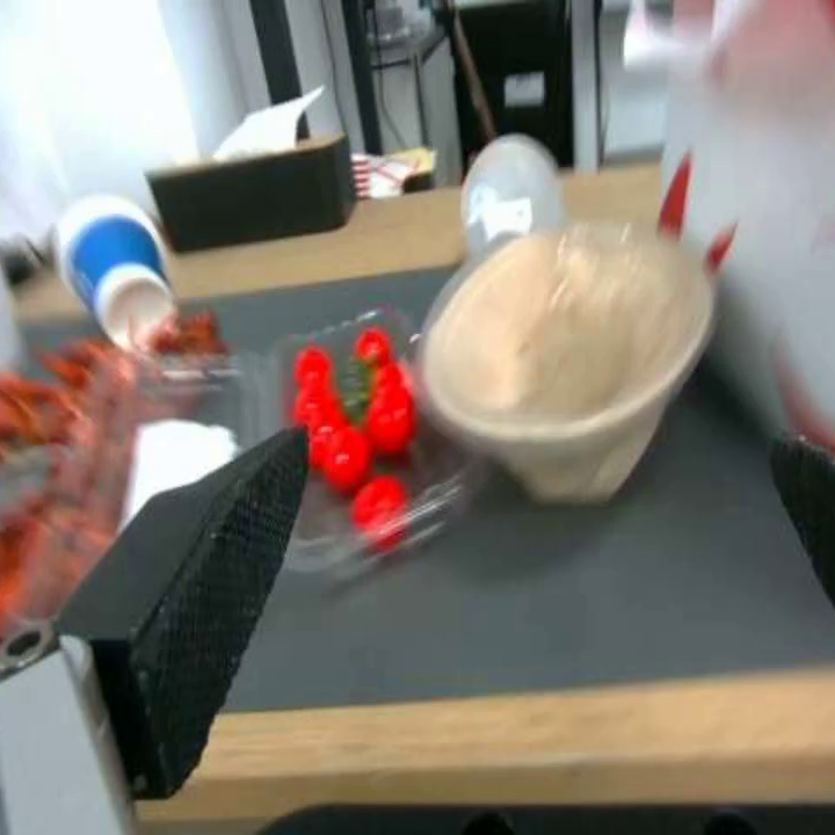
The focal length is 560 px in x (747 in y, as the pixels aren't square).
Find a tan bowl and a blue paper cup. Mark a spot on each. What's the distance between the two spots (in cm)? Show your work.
Tan bowl: pixel (559, 346), depth ≈ 36.6 cm
Blue paper cup: pixel (107, 241), depth ≈ 51.3 cm
Offset across the image ≈ 40.7 cm
Depth offset = 51.3 − 36.6 = 14.7 cm
Distance = √(offset across the image² + depth offset²) = √(40.7² + 14.7²) = 43.3 cm
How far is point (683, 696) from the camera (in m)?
0.228
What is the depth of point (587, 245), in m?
0.383
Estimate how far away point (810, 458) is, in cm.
10.6
